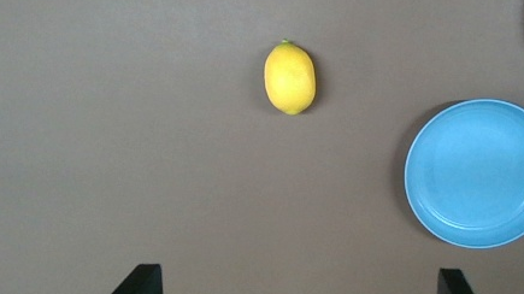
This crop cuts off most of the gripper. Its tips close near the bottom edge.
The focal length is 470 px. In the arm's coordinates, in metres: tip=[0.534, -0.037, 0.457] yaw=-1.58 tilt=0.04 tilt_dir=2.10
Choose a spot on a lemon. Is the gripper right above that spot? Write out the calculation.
Lemon: pixel (290, 74)
Where the gripper would land: (336, 123)
Offset right in the image: about -0.051 m
Offset up in the image: about 0.068 m
Image right, in the arm's axes = (cos(yaw), sin(yaw)) = (cos(-1.58), sin(-1.58)) = (-0.009, -1.000)
Image up, in the arm's axes = (-sin(yaw), cos(yaw)) = (1.000, -0.009)
Move = offset right * image right + offset up * image up = -0.051 * (-0.009, -1.000) + 0.068 * (1.000, -0.009) = (0.068, 0.050) m
Target = tip + move = (0.534, -0.037) + (0.068, 0.050) = (0.602, 0.013) m
Distance to move = sqrt(0.068^2 + 0.050^2) = 0.084 m
Lined up (within 0.02 m)? 0.084 >= 0.02, so no
